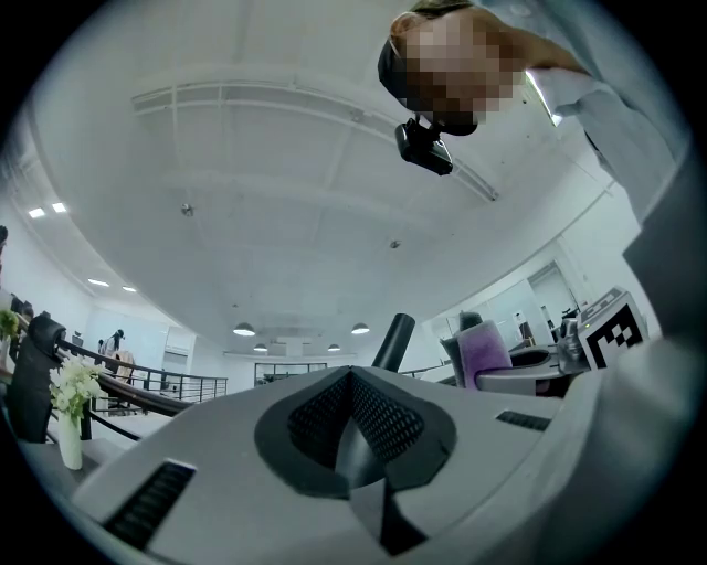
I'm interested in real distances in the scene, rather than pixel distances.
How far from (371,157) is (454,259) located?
105.18 inches

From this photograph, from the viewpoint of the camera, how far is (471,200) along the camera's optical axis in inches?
103.50

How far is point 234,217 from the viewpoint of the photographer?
240.5 centimetres

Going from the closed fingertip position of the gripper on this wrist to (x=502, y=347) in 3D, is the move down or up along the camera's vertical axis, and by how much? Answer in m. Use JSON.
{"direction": "down", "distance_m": 0.031}

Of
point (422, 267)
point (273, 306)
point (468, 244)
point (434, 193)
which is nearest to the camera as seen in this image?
point (434, 193)

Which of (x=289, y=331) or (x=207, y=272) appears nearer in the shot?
(x=207, y=272)

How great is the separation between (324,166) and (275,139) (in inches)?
29.04

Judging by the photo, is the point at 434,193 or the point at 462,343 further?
the point at 434,193

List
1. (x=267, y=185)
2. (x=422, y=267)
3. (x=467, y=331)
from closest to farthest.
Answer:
(x=467, y=331) < (x=267, y=185) < (x=422, y=267)

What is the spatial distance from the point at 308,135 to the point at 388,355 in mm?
2479

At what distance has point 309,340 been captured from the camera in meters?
6.93

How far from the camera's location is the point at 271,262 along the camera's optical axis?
11.208ft

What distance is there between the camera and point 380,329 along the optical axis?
6.03 metres

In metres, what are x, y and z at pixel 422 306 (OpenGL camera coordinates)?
(1.731, -0.600, -4.067)

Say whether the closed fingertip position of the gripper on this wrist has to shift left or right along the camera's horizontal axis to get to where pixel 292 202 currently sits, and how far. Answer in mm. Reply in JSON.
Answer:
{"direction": "left", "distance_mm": 1006}

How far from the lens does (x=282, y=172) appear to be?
6.574ft

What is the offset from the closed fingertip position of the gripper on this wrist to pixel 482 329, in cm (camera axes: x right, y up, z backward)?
(15.2, -0.5, -6.6)

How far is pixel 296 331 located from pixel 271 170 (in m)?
6.36

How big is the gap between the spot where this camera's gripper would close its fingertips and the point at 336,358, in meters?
8.23

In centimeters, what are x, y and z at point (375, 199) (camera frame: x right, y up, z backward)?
(33.6, 138.6, -258.0)

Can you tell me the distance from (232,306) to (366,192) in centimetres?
495.7

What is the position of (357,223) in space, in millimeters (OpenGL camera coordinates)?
(50, 1091, -2962)

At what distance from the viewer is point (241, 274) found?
11.633ft

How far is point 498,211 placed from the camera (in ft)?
7.92

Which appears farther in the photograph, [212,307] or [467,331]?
[212,307]

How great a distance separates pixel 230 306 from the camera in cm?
445.7

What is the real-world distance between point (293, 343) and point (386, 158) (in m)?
6.45
